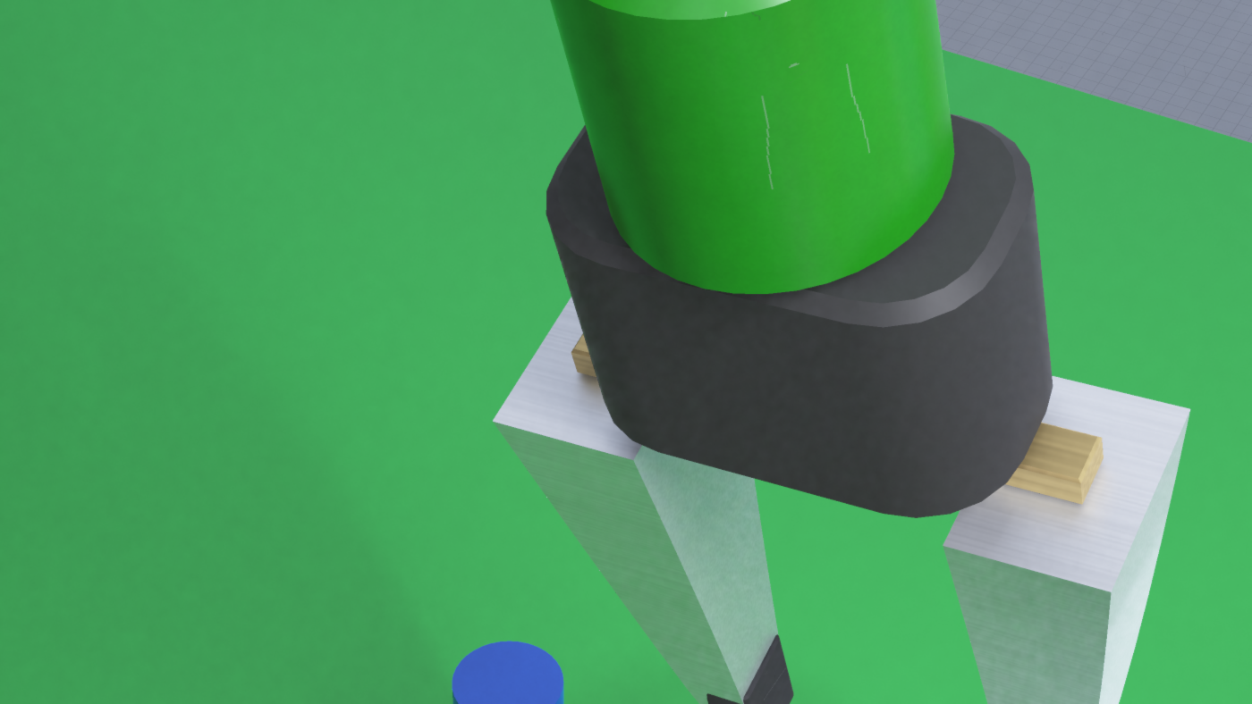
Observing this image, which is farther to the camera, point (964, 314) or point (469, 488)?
point (469, 488)

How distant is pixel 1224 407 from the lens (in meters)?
0.936

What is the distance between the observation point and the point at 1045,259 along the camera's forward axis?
1006 millimetres

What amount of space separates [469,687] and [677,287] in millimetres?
334

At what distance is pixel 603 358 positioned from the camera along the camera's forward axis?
0.367 m

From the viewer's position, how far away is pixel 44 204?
1.030 m

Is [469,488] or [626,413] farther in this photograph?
[469,488]

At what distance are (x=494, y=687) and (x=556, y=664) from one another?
0.061 ft

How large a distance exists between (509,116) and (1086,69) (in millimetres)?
1632

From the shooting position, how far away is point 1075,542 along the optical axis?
14.22 inches

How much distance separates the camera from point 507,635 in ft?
2.765

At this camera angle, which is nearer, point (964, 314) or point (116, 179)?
point (964, 314)

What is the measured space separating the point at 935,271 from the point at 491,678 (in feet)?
1.157

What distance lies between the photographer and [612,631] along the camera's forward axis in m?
0.845

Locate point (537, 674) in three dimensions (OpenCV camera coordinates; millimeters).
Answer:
(-24, 87, 661)

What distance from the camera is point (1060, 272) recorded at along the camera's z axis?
100.0 centimetres

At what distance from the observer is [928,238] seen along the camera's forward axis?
0.334m

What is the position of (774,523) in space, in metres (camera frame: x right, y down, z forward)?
(0.053, 0.062, 0.886)

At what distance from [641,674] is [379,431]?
0.157 meters

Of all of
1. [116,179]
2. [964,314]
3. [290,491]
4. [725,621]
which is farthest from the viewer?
[116,179]

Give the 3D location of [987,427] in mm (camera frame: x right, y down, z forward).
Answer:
(51, 11, 349)

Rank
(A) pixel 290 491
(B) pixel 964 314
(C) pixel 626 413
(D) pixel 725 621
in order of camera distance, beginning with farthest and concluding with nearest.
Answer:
(A) pixel 290 491, (D) pixel 725 621, (C) pixel 626 413, (B) pixel 964 314

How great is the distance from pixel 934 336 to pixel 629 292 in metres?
0.045
